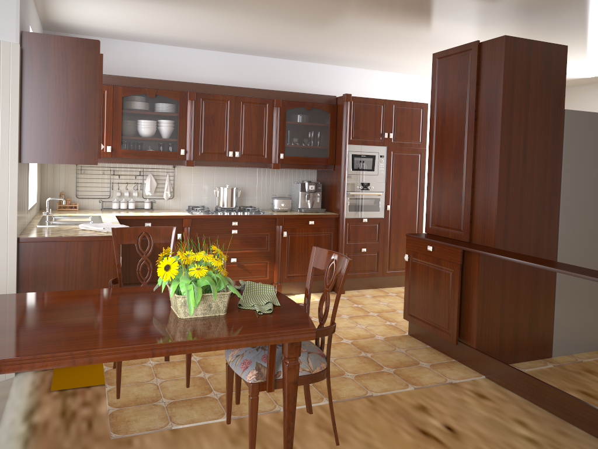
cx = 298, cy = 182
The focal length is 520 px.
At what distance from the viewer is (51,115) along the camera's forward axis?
3.13 meters

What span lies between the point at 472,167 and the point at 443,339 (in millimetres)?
1230

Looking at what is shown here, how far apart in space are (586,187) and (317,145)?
8.21 feet

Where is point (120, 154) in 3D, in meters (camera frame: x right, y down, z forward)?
(-1.58, -0.25, 4.57)

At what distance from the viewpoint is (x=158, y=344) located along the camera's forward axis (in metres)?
1.54

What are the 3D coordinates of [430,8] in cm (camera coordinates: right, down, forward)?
(94, -124, 367)

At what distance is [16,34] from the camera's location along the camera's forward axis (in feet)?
9.77

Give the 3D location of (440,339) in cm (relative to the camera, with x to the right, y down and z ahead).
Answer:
(101, 112, 369)

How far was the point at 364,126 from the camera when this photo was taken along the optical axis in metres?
5.38

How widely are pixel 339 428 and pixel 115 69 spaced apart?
386 cm

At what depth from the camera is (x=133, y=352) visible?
59.4 inches

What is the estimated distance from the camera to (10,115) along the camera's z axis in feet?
9.72

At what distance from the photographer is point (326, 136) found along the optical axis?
5350mm

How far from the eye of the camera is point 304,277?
17.0 feet

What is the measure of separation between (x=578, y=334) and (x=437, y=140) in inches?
68.3

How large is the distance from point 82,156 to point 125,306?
160 cm

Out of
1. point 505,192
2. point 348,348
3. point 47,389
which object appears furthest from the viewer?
point 348,348

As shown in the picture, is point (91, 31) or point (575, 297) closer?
point (575, 297)

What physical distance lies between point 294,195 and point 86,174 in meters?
2.07

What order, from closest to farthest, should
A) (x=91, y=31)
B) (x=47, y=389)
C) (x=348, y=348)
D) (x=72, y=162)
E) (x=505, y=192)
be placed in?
(x=47, y=389) < (x=72, y=162) < (x=505, y=192) < (x=348, y=348) < (x=91, y=31)

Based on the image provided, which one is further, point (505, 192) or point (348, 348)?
point (348, 348)

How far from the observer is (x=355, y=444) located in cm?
244

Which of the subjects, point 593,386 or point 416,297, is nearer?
point 593,386
